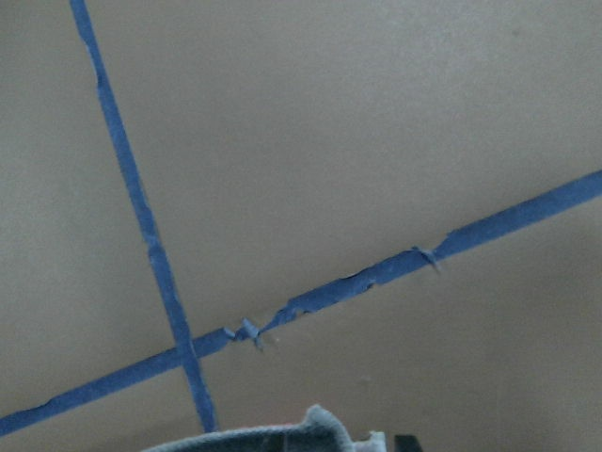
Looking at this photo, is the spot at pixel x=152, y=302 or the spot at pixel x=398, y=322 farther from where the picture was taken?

The spot at pixel x=152, y=302 is more distant.

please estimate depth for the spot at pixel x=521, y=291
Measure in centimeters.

I'd say 18.4 cm.

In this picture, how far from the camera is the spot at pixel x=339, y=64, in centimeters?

It's about 21.9 cm away.

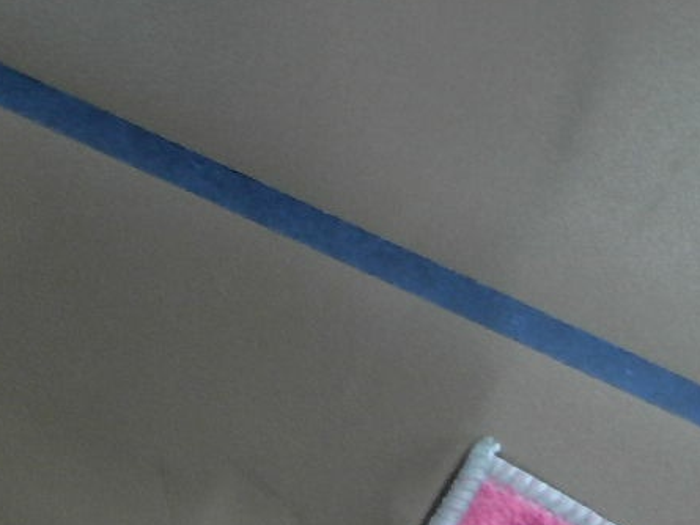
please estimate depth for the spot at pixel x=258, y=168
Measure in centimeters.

I'd say 19.1 cm.

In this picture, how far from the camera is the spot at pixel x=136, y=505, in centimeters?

It's about 18.0 cm away.

